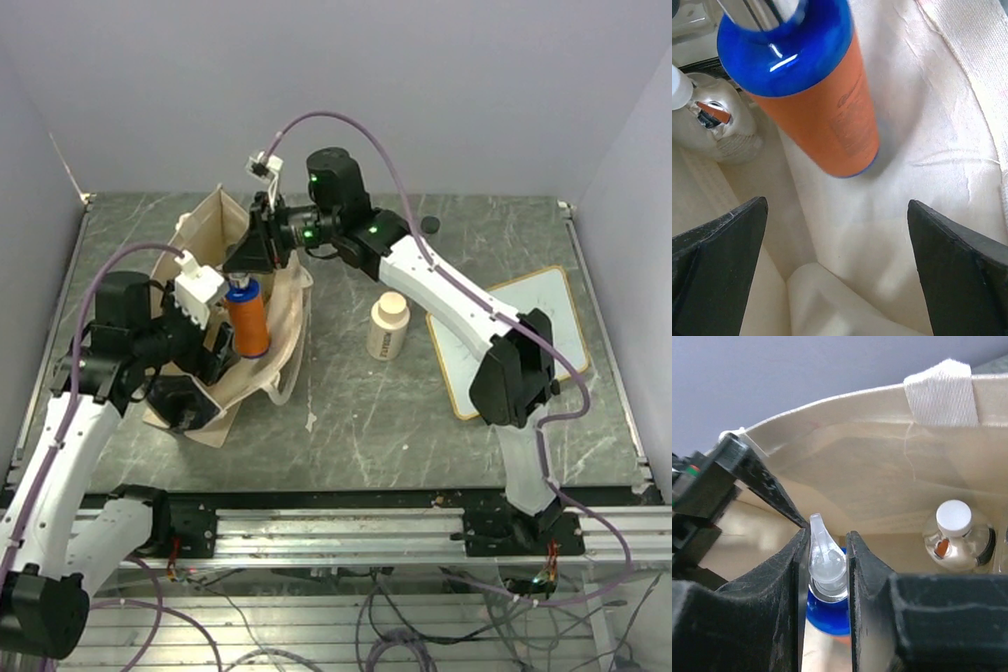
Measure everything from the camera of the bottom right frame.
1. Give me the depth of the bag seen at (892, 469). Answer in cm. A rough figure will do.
It's roughly 27 centimeters from the lens.
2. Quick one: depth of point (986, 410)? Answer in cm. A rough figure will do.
I'd say 15 centimeters.
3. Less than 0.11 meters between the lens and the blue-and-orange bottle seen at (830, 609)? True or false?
False.
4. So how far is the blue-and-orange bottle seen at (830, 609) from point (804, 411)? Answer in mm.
About 142 millimeters apart.
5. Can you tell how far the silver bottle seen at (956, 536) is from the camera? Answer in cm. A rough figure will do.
About 25 centimeters.
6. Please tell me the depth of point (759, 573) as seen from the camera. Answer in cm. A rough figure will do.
It's 9 centimeters away.
